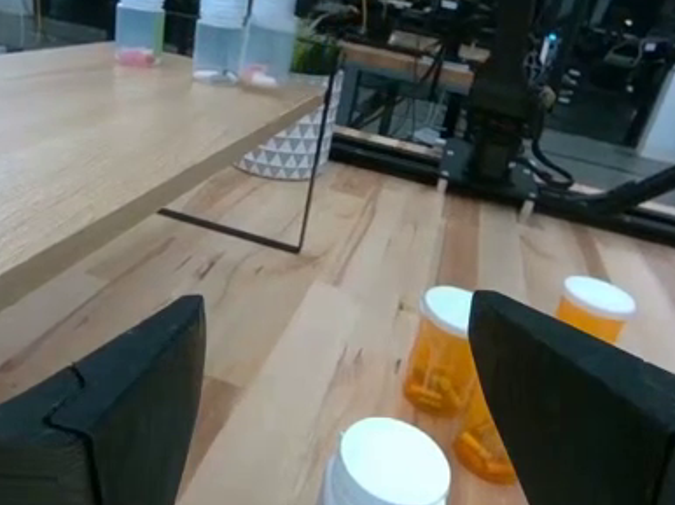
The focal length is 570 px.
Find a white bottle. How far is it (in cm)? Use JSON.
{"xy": [387, 483], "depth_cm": 18.3}
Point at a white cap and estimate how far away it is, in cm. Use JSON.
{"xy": [591, 294], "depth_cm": 37.6}
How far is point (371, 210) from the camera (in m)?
0.63
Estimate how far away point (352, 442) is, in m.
0.20
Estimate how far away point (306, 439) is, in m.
0.31
